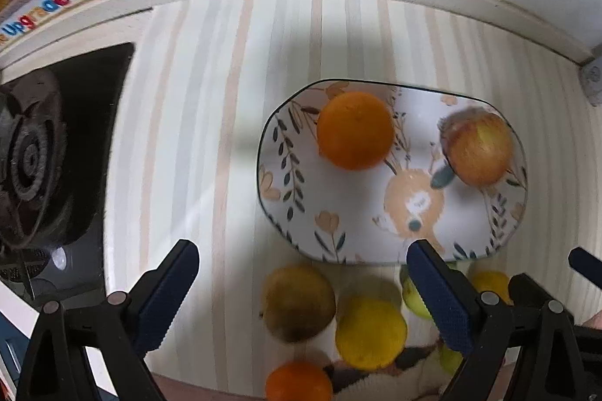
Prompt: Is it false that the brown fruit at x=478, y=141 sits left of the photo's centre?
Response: yes

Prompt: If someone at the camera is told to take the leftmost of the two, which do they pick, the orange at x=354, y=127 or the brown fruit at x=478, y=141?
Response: the orange

